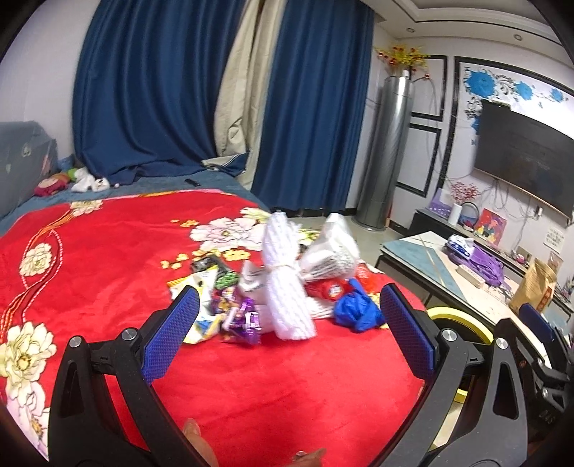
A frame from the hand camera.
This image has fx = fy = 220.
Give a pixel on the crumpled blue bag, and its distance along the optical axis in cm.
(357, 313), 26 centimeters
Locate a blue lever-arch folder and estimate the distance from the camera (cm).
blue lever-arch folder not found
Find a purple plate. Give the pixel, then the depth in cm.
not in the image
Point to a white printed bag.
(332, 252)
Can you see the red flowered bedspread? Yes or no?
yes
